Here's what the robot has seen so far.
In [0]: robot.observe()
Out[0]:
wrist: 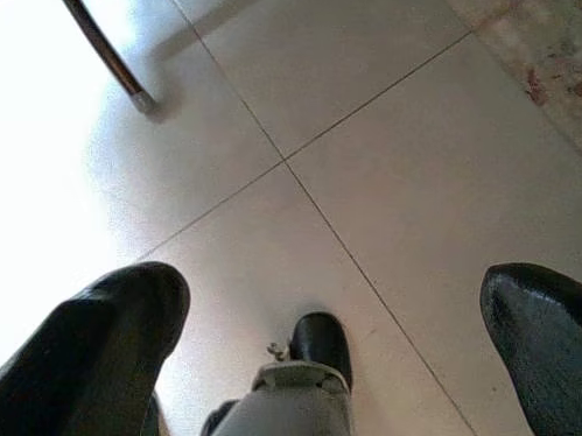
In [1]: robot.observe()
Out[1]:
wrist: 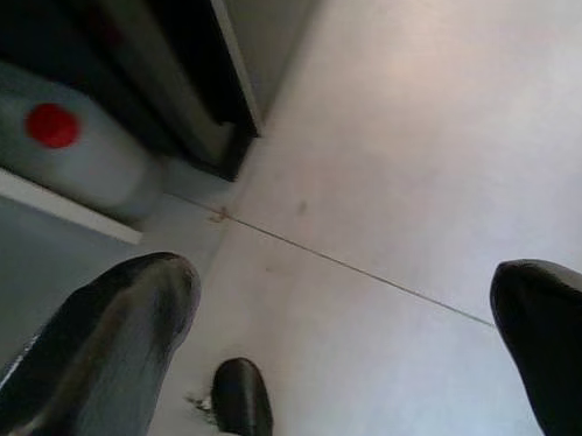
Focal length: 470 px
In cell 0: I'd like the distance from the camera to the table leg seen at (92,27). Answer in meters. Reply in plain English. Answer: 0.615 meters, roughly.
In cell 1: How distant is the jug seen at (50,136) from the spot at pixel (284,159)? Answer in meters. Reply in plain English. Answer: Straight line: 0.334 meters.
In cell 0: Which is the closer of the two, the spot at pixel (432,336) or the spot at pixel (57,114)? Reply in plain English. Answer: The spot at pixel (432,336) is nearer.
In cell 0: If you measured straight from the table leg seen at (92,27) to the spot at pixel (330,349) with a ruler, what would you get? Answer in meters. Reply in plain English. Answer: It comes to 0.504 meters.
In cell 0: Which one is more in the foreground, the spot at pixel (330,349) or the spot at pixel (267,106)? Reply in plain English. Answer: It's the spot at pixel (330,349).
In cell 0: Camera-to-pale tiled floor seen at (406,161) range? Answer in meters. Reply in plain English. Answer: Somewhere near 0.644 meters.
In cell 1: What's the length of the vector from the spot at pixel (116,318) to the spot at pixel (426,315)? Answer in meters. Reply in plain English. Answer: About 0.642 meters, straight-line.
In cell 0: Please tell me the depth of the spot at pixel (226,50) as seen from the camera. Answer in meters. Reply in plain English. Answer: 0.694 meters from the camera.
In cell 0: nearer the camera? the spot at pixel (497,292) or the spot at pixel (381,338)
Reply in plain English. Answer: The spot at pixel (497,292), I think.
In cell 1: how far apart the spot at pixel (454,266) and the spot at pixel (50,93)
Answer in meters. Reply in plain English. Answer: Just about 0.552 meters.
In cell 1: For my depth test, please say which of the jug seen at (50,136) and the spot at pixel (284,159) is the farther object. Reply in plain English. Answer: The spot at pixel (284,159) lies farther out.
